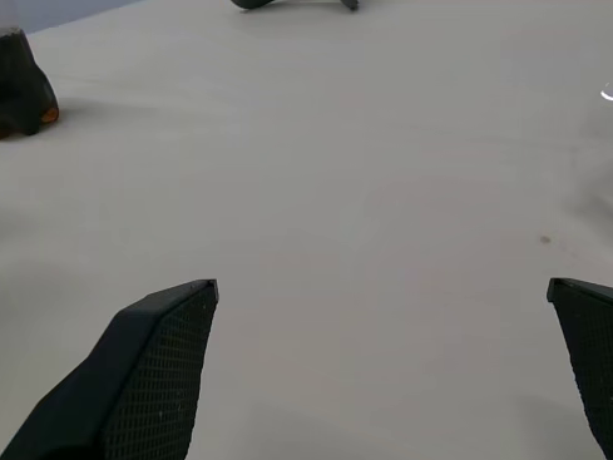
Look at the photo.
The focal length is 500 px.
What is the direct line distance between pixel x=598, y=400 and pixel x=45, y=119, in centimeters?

Approximately 39.8 cm.

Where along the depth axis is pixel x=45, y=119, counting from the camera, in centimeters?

Approximately 37.7 cm.

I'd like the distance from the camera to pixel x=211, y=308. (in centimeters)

Approximately 10.0 cm.

